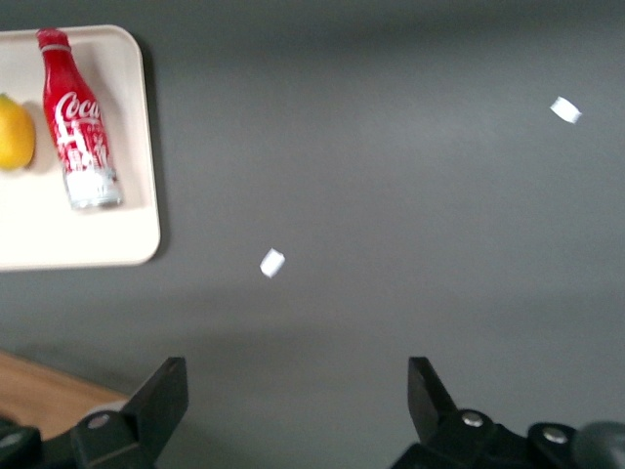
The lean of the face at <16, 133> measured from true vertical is 2°.
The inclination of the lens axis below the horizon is 84°.
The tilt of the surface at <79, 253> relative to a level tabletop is 1°.
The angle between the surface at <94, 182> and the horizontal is 26°.
